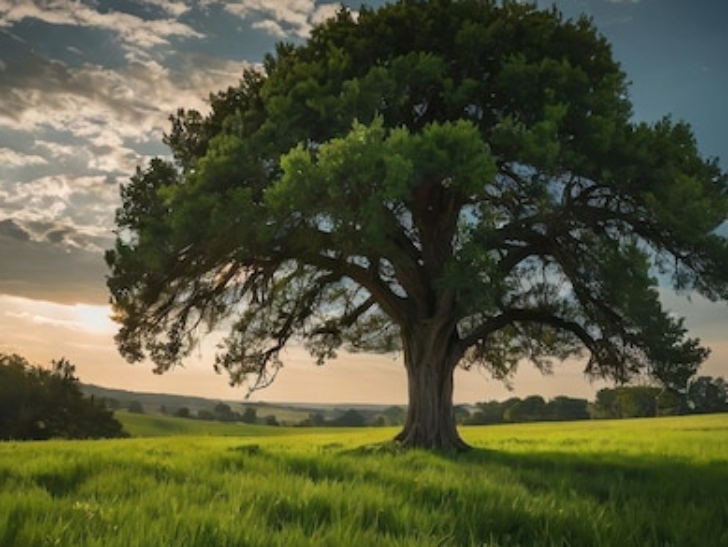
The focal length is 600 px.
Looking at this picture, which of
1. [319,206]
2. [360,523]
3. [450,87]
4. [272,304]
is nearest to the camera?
[360,523]

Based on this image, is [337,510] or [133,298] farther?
[133,298]

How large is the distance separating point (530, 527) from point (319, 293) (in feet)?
61.9

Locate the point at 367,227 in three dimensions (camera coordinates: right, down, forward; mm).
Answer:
(96, -1175, 15051)

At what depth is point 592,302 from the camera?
61.5 feet

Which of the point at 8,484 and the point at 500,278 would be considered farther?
the point at 500,278

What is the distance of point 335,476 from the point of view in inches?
335

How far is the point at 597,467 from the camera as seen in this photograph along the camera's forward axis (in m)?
14.0

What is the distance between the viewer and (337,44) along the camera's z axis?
66.7 ft

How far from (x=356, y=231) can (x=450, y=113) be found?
246 inches

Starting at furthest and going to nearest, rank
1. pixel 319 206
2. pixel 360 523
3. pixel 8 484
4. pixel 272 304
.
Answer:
1. pixel 272 304
2. pixel 319 206
3. pixel 8 484
4. pixel 360 523

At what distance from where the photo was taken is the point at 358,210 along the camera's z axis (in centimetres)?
1570

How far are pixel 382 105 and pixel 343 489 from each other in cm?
1396

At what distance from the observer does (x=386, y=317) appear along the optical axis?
85.0 ft

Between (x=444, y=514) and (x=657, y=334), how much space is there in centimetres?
1305

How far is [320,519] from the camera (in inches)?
205

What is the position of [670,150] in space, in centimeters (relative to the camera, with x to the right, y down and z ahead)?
(946, -381, 1841)

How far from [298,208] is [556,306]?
9565mm

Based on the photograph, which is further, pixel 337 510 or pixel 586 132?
pixel 586 132

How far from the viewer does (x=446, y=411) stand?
2104 centimetres

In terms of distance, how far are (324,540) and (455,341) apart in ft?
58.9

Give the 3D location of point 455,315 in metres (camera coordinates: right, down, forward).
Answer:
(3.12, 1.39, 20.62)

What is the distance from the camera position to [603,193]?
61.2 feet
